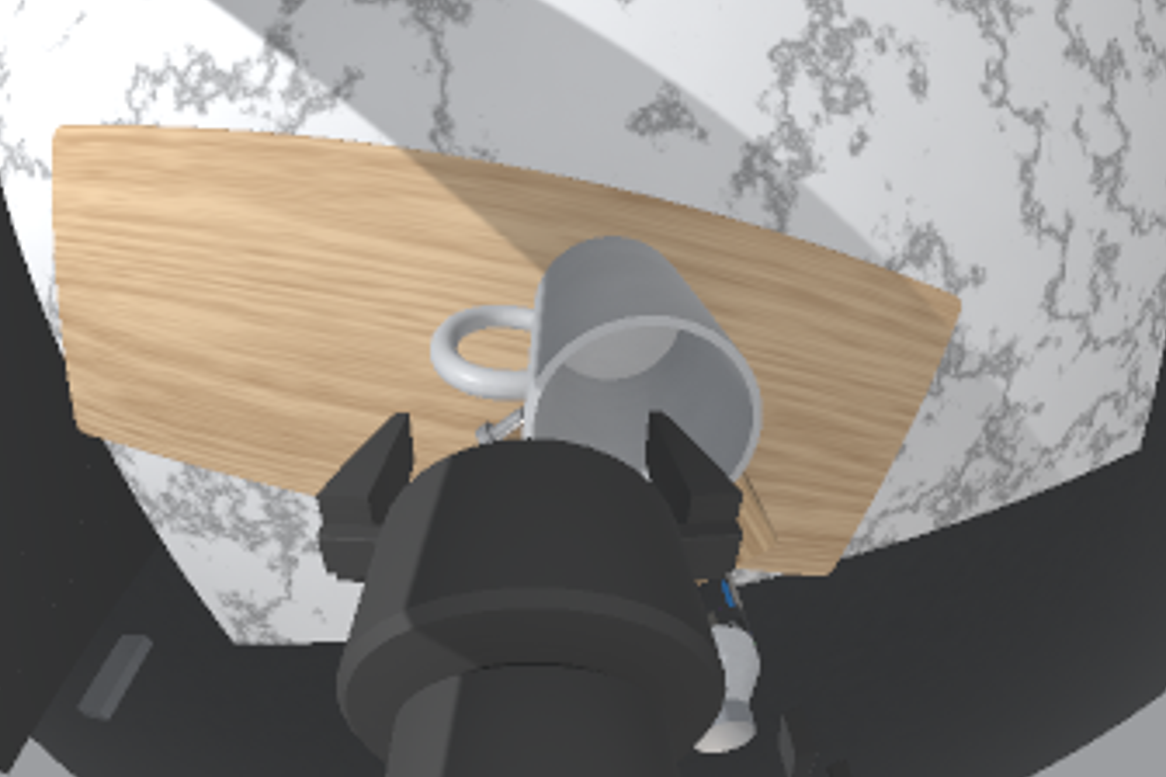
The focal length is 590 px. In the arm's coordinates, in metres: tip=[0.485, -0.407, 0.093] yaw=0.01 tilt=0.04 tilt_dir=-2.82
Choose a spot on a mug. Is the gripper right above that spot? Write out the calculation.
Mug: pixel (615, 362)
Going straight down, the gripper lands at: (537, 320)
Gap right in the picture ≈ 0.039 m
Gap up in the picture ≈ -0.019 m
Picture right, in the arm's axes = (cos(yaw), sin(yaw)) = (cos(0.01), sin(0.01)) = (1.000, 0.010)
Picture up, in the arm's axes = (-sin(yaw), cos(yaw)) = (-0.010, 1.000)
Move = gap right × picture right + gap up × picture up = 0.039 × (1.000, 0.010) + (-0.019) × (-0.010, 1.000) = (0.039, -0.019) m
Goal = tip + move = (0.485, -0.407) + (0.039, -0.019) = (0.524, -0.426) m
Length of the move = √(0.039² + (-0.019)²) = 0.043 m
Lined up (within 0.02 m)? 0.043 ≥ 0.02, so no
